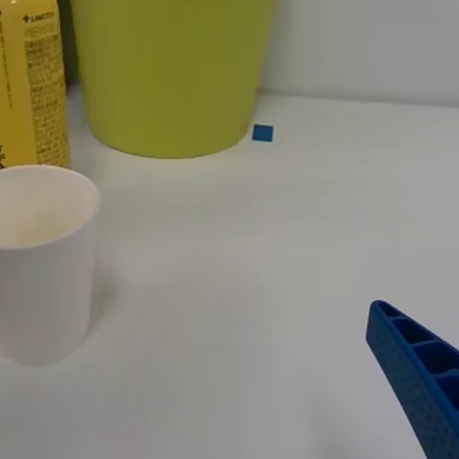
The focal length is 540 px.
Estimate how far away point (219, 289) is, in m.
0.324
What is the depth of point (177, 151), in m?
0.465
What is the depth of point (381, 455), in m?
0.233
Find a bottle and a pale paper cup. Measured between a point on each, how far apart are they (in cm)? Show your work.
Bottle: pixel (2, 30), depth ≈ 28.0 cm
Pale paper cup: pixel (29, 252), depth ≈ 22.5 cm
Difference in the image plane ≈ 11.1 cm
Depth difference = 28.0 - 22.5 = 5.5 cm
Distance = √(difference in the image plane² + depth difference²) = √(11.1² + 5.5²) = 12.4 cm
